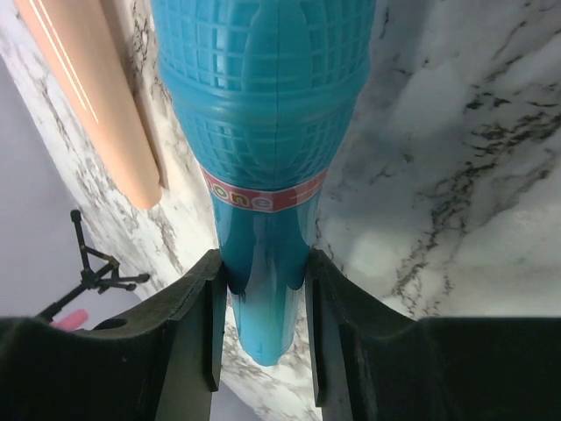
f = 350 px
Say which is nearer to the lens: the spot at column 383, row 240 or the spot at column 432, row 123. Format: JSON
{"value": "spot at column 432, row 123"}
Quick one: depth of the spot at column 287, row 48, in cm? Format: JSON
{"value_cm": 6.1}
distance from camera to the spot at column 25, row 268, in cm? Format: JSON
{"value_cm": 62.4}
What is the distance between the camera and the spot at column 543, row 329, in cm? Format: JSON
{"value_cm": 3.3}
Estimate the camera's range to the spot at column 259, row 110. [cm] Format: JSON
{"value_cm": 6.9}
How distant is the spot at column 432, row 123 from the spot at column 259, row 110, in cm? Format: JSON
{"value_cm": 6.1}
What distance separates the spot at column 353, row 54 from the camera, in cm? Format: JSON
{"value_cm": 7.0}
